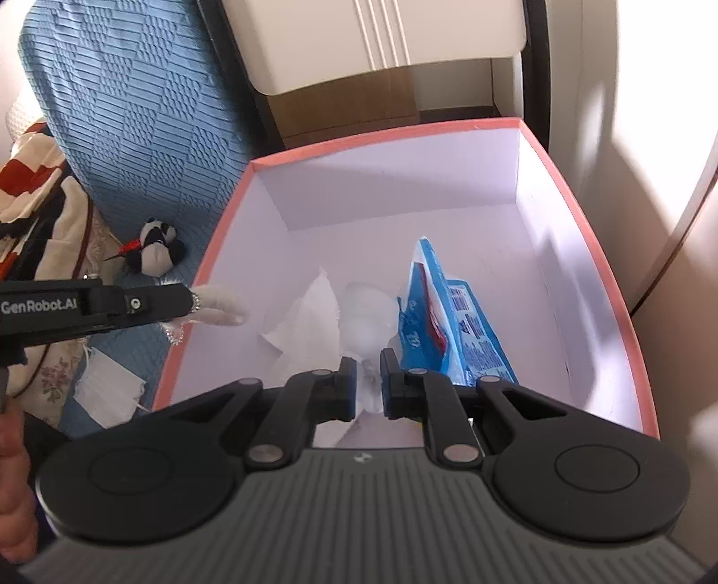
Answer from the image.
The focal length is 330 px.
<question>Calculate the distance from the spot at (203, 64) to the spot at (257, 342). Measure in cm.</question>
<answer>Just about 30.5 centimetres.</answer>
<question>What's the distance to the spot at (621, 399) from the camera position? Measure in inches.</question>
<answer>The depth is 5.9 inches.</answer>
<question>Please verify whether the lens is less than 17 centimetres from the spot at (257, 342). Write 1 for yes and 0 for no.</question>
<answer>0</answer>
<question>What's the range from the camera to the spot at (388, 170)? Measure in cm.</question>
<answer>Estimated at 35.8 centimetres.</answer>
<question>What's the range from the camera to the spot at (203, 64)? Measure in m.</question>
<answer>That's 0.278 metres.</answer>
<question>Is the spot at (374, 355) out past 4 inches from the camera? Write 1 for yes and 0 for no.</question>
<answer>1</answer>
